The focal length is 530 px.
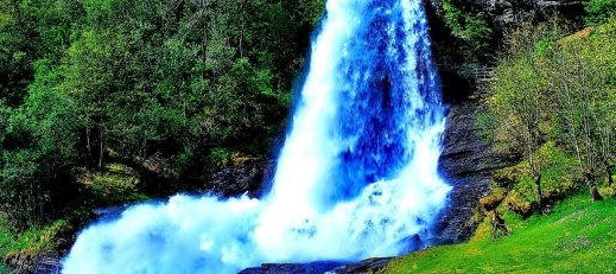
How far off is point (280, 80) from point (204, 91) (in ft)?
29.6

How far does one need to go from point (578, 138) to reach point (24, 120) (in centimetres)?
4253

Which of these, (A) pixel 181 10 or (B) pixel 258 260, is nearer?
(B) pixel 258 260

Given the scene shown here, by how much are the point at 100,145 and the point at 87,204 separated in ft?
20.9

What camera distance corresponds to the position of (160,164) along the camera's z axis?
50.6 meters

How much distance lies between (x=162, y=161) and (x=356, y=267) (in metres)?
26.1

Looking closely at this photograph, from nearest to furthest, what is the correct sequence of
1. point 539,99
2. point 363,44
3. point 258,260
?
point 539,99, point 258,260, point 363,44

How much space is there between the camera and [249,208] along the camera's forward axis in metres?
48.9

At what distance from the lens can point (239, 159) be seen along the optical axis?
5145 cm

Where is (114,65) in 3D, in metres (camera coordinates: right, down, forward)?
(-17.93, -6.66, 50.69)

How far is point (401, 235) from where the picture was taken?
134ft

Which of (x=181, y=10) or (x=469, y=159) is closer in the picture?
(x=469, y=159)

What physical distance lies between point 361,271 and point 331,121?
24.4 meters

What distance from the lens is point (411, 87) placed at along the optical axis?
5293 centimetres

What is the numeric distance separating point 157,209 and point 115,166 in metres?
6.16

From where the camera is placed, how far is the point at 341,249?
135 ft

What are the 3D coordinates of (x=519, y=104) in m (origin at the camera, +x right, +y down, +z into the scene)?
(14.34, -2.17, 35.14)

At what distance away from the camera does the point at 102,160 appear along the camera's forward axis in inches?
1982

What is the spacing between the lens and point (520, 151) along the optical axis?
40984 millimetres

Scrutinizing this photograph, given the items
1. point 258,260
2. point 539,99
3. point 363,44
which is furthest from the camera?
point 363,44

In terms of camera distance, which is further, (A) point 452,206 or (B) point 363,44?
(B) point 363,44

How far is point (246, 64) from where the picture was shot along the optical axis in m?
54.2

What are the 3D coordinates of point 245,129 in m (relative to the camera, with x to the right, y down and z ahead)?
(-6.19, -0.73, 53.43)
